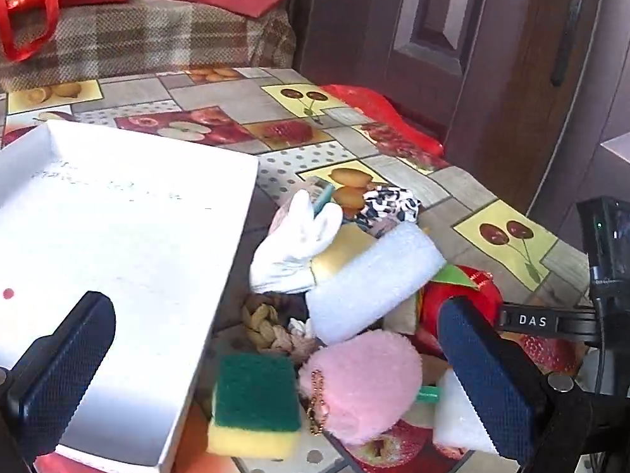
Report the longest visible dimension of the white foam block near (391, 270). Tell me briefly.
Roughly 3 inches at its longest.
How far into the scene is the shallow white cardboard box near (138, 219), counting from the camera? Tell me briefly.
13 inches or so.
Work out how far the shallow white cardboard box near (138, 219) is from the green leaf near (451, 273). Tell me briefly.
Just about 10 inches.
